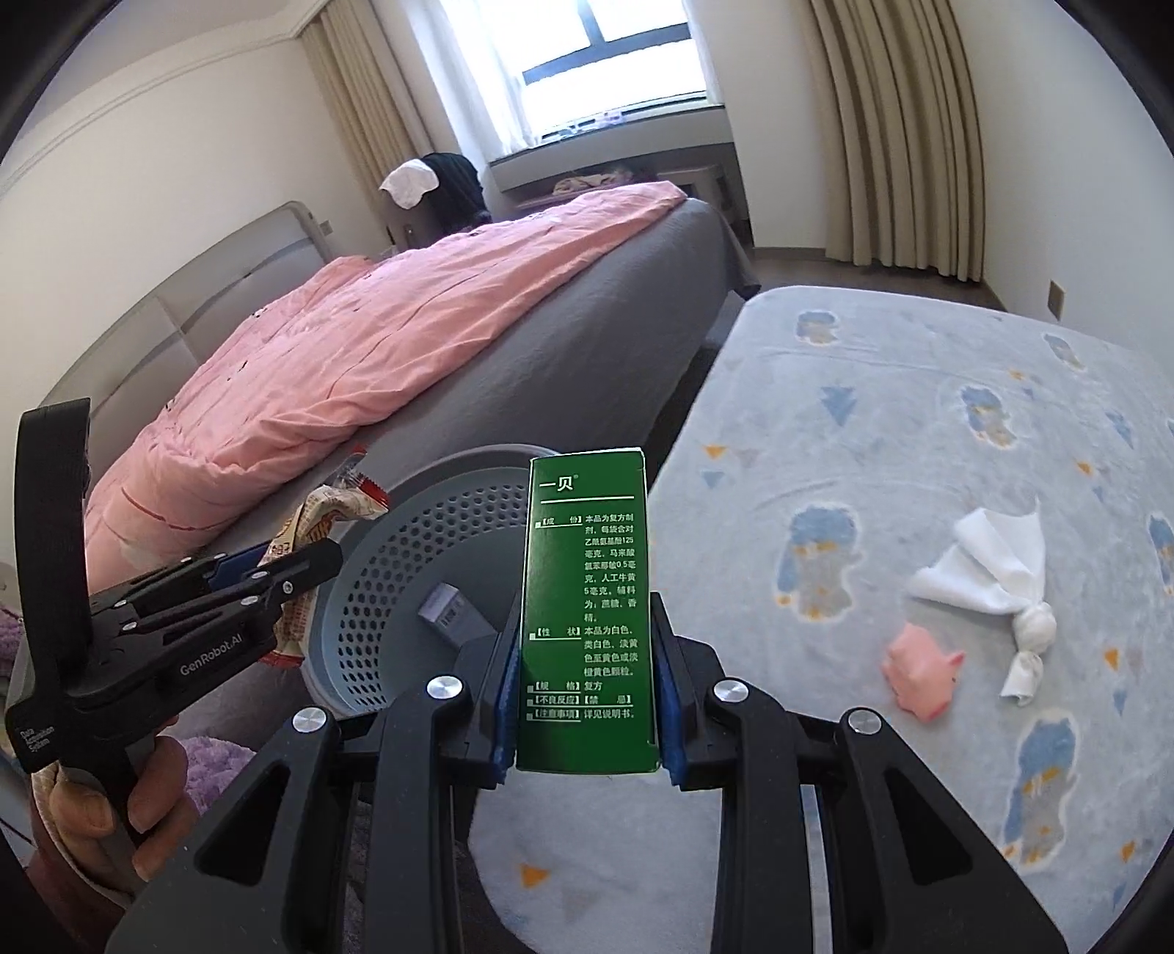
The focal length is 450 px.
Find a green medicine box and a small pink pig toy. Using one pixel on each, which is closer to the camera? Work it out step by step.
Green medicine box: at (585, 704), depth ≈ 8.7 cm
Small pink pig toy: at (923, 677), depth ≈ 14.8 cm
Comparison: 8.7 < 14.8
Answer: green medicine box
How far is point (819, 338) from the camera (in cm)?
40.5
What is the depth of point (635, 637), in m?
0.09
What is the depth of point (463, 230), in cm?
169.9
